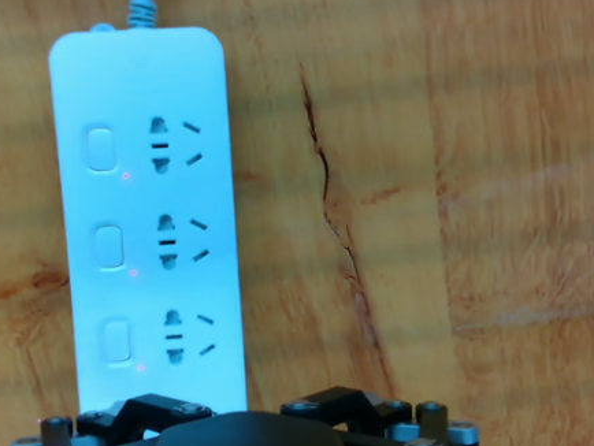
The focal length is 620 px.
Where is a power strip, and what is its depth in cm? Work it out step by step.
Location: (137, 78)
Edge pixels: (66, 228), (234, 217)
Apparent span = √((234 − 66)² + (228 − 217)²) = 168 px
Actual span ≈ 7.3 cm
Distance from the camera = focal length × actual span ÷ apparent span = 620 × 7.3 ÷ 168 = 26.9 cm
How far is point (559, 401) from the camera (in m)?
0.318
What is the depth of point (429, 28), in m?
0.297
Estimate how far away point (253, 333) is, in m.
0.306
